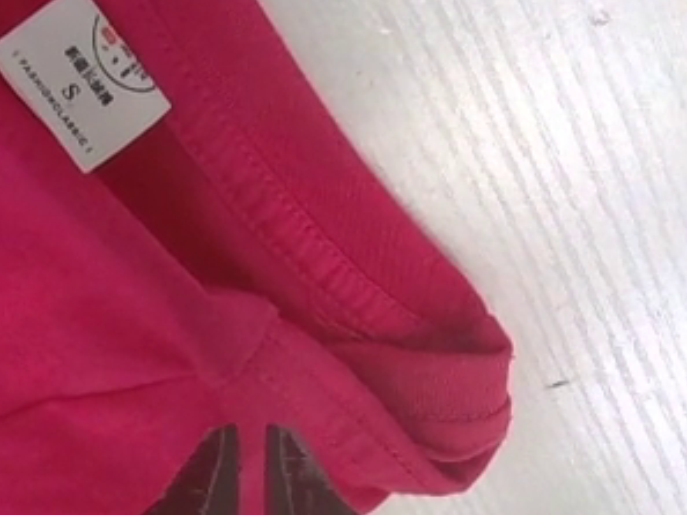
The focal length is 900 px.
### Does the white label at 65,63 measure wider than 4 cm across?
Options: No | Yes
No

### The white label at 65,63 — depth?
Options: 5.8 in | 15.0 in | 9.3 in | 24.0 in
5.8 in

